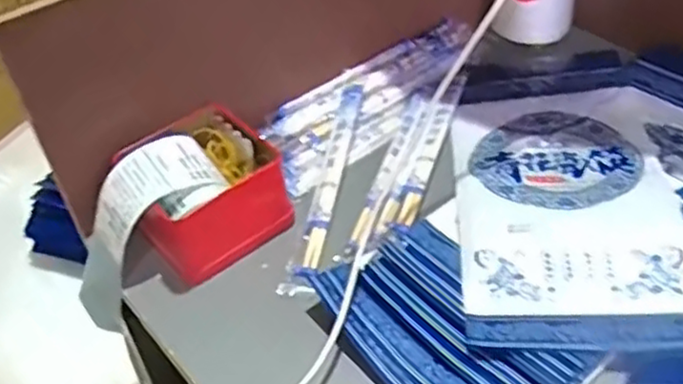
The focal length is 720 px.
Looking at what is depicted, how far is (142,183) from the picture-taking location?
494 mm

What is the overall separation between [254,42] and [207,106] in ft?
0.201

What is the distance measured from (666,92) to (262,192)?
34.0cm

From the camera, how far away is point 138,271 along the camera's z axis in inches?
20.17

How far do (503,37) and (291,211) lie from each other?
29.1cm

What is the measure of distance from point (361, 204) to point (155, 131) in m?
0.164

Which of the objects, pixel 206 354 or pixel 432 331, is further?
pixel 206 354

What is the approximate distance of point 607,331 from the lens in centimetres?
43.6

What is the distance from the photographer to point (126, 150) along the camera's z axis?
517mm

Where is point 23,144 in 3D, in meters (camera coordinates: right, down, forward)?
(-0.387, -0.057, 0.875)

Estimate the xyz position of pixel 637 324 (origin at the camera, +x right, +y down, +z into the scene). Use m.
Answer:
(0.181, 0.081, 0.440)

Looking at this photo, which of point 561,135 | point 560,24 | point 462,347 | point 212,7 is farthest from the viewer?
point 560,24

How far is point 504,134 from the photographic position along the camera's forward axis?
591 mm

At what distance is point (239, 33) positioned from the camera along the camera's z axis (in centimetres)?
53.9

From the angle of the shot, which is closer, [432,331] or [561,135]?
[432,331]

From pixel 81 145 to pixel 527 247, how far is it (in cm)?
31.6

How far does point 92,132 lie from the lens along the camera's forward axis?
505 mm

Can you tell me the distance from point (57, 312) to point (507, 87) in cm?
49.8

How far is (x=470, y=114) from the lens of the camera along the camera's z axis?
0.611 m

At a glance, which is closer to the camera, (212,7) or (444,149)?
(212,7)

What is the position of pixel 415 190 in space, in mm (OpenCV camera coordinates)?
(56, -1, 545)

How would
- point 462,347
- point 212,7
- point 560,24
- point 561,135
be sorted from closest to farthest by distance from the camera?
point 462,347
point 212,7
point 561,135
point 560,24

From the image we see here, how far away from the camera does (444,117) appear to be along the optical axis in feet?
1.978
